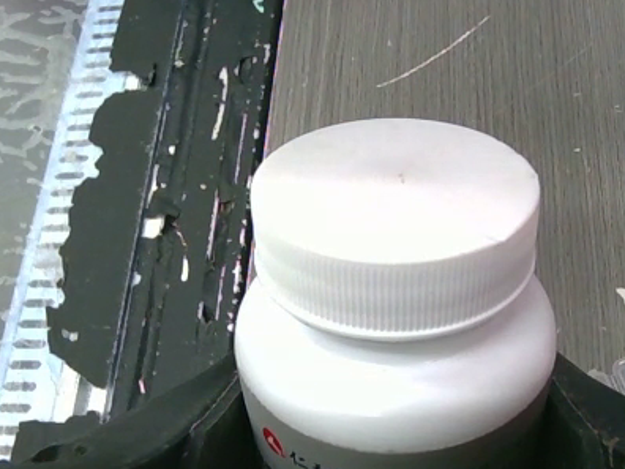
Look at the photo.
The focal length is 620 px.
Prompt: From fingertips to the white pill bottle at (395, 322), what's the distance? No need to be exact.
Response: Roughly 7 cm

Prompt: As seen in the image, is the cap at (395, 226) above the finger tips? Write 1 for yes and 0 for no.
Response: 1

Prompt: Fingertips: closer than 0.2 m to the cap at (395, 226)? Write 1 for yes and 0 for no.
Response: 1

